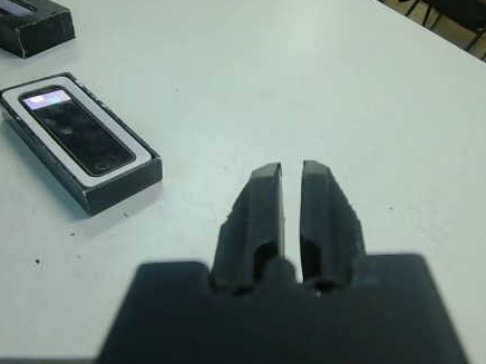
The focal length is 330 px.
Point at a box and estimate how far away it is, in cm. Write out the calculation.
Pixel: (89, 183)
Opposite edges: (45, 165), (107, 110)
Span in pixels = √((107 − 45)² + (165 − 110)²) = 83 px
True span ≈ 5.0 cm
Distance = focal length × true span / span in pixels = 330 × 5.0 / 83 = 19.9 cm
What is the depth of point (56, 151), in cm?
18.9
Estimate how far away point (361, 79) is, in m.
0.382
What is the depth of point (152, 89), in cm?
28.0
